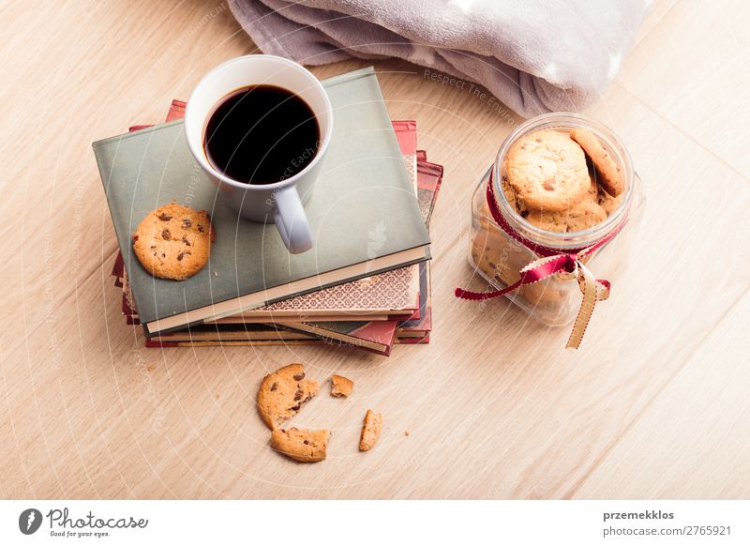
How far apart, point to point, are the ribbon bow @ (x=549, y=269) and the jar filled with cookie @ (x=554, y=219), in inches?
1.1 inches
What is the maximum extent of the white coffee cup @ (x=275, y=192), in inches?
4.5 inches
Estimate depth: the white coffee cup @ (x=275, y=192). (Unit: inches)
23.8 inches
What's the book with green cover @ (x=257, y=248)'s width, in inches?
5.2 inches
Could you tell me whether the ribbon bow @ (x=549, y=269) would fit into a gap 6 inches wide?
yes
